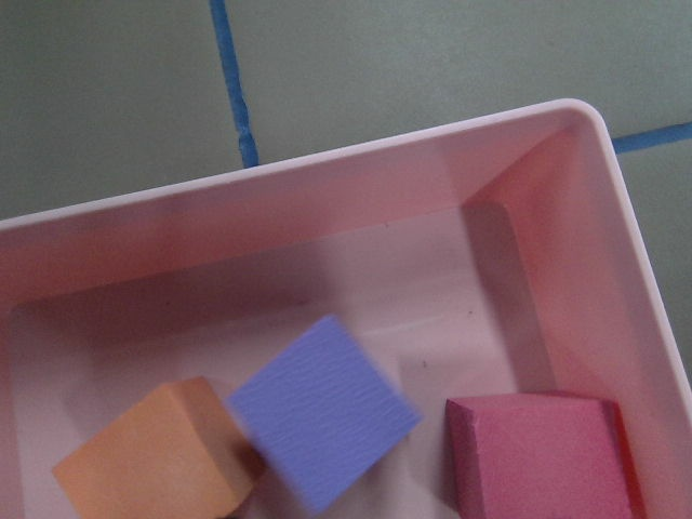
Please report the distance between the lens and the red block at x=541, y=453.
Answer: approximately 221 millimeters
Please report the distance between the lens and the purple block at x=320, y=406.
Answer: approximately 211 millimeters
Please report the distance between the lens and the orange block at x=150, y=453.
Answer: approximately 220 millimeters
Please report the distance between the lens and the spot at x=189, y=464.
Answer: approximately 219 millimeters
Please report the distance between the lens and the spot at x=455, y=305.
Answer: approximately 290 millimeters
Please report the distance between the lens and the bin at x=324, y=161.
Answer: approximately 201 millimeters
